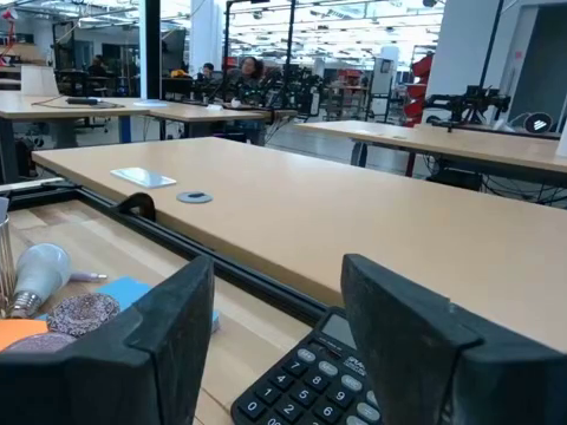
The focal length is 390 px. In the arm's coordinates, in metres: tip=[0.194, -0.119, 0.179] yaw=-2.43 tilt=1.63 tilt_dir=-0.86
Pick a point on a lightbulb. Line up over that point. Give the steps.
Lightbulb: pixel (37, 278)
Spot straight below the gripper: below the picture
Gap right in the picture ≈ -0.225 m
Gap up in the picture ≈ 0.276 m
Picture right, in the arm's axes = (cos(yaw), sin(yaw)) = (cos(-2.43), sin(-2.43)) = (-0.757, -0.653)
Picture up, in the arm's axes = (-sin(yaw), cos(yaw)) = (0.653, -0.757)
Move = gap right · picture right + gap up · picture up = -0.225 · (-0.757, -0.653) + 0.276 · (0.653, -0.757) = (0.351, -0.062) m
Goal = tip + move = (0.194, -0.119) + (0.351, -0.062) = (0.545, -0.181) m
Length of the move = √(0.351² + (-0.062)²) = 0.356 m
Lined up to begin with (within 0.02 m)? 0.356 ≥ 0.02, so no
